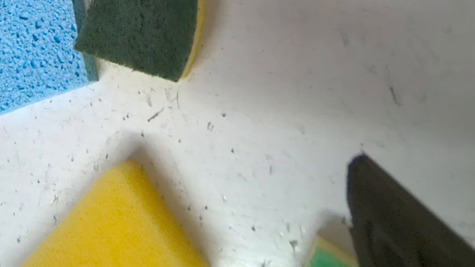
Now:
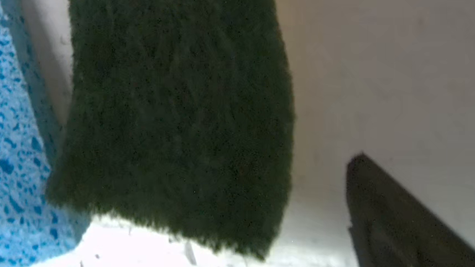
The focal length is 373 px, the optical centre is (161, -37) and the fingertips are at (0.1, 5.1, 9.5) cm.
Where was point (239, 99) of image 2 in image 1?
out of view
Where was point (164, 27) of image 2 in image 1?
out of view
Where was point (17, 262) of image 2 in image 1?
[57, 89]
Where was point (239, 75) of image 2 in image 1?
out of view
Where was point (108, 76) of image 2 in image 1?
out of view
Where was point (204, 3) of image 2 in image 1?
out of view
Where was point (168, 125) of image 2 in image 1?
[136, 12]
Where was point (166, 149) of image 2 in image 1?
[133, 24]
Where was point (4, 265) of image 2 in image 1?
[50, 90]
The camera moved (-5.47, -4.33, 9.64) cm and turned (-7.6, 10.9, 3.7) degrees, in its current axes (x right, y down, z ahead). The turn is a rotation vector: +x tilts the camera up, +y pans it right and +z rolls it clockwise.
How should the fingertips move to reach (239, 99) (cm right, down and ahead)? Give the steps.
Match in image 1: out of view, so can't triangulate
Depth ≈ 10.4 cm
Right of the camera ≈ 2.2 cm
Down from the camera ≈ 3.5 cm
From the fingertips = (right, down, depth) − fingertips = (2.2, 3.5, 10.4) − (0.1, 5.1, 9.5) = (2.1, -1.6, 0.9) cm
Between the fingers? maybe
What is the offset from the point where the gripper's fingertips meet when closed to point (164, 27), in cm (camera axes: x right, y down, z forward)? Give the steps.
Match in image 1: out of view, so can't triangulate
Depth ≈ 11.0 cm
Right of the camera = (x − centre x) × depth / focal length = (164 − 161) × 11.0 / 373 = 0.1 cm
Down from the camera = (y − centre y) × depth / focal length = (27 − (-37)) × 11.0 / 373 = 1.9 cm
From the fingertips = (right, down, depth) − fingertips = (0.1, 1.9, 11.0) − (0.1, 5.1, 9.5) = (0.0, -3.2, 1.5) cm
Between the fingers? no
